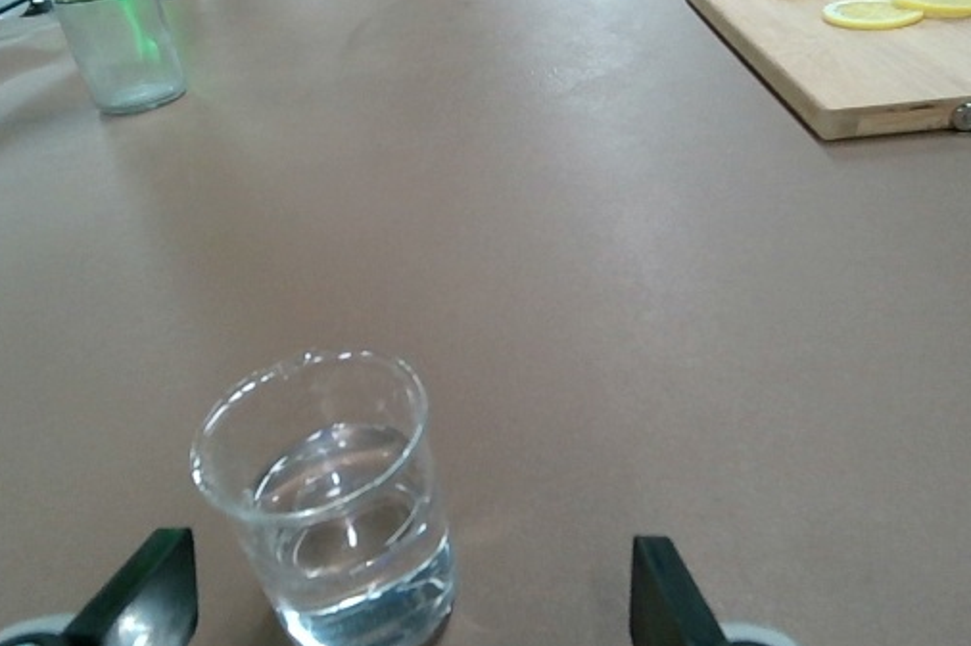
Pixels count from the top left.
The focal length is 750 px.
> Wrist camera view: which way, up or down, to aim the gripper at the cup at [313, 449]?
up
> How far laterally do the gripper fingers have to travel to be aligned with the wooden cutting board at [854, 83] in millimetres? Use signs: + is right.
212
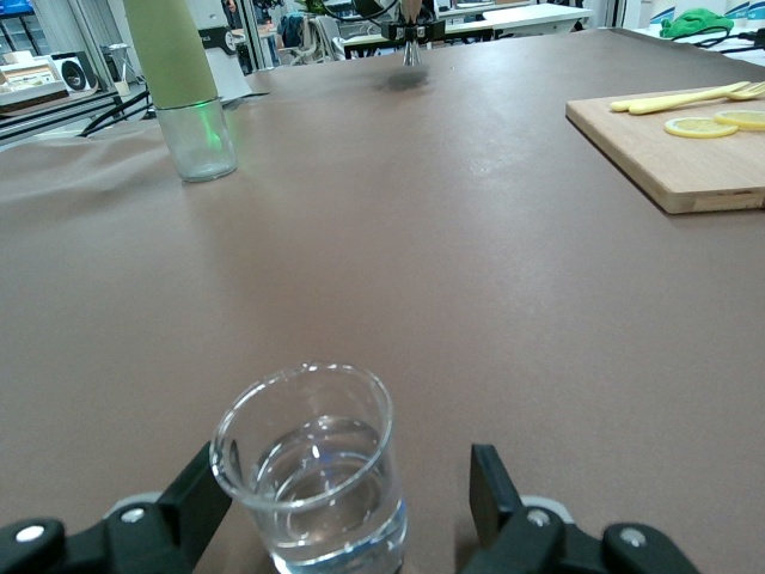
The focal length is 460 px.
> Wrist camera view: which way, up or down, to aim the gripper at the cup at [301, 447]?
up
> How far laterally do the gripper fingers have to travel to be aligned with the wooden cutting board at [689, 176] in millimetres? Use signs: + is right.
237
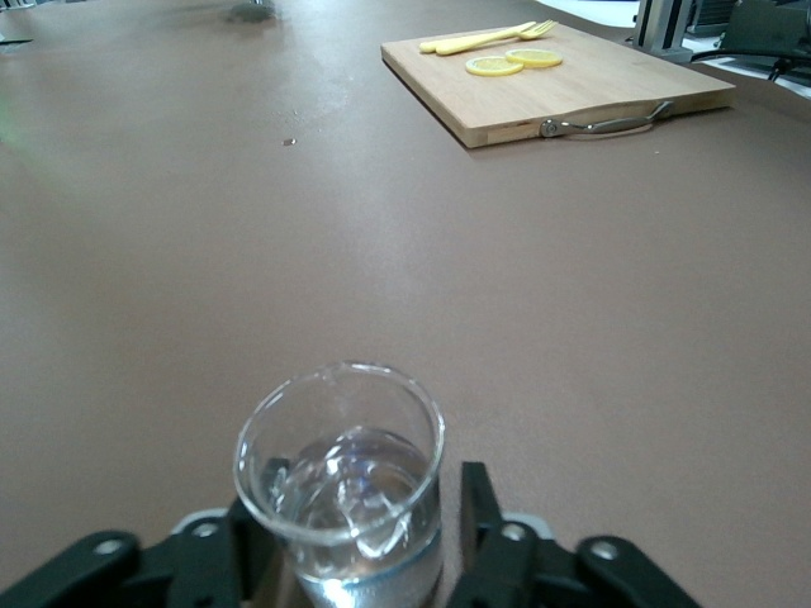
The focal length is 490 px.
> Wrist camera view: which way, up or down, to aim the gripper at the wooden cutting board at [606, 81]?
up
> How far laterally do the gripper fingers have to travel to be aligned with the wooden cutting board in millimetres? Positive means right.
190
